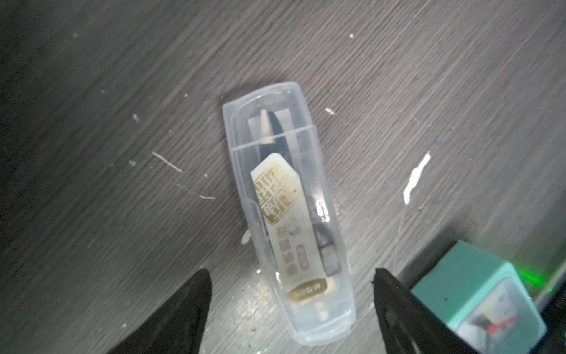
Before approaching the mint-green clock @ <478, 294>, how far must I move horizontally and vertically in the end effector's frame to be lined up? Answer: 4.2 inches to the right; 0.8 inches down.
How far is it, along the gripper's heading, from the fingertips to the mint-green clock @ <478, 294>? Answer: ~0.3 inches.
